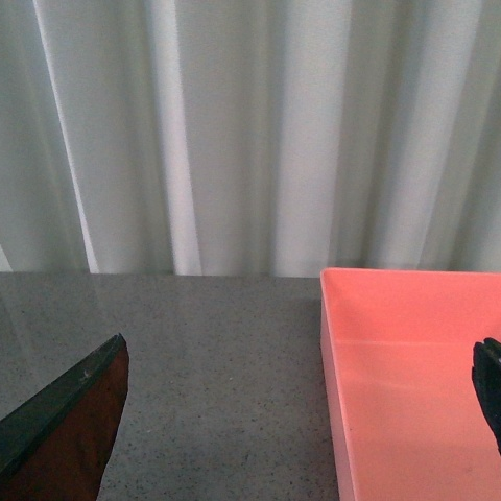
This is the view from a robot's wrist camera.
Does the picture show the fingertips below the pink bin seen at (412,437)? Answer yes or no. No.
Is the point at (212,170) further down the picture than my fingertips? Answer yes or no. No.
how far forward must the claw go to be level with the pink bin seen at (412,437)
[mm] 188mm or so.
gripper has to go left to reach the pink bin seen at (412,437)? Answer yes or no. no
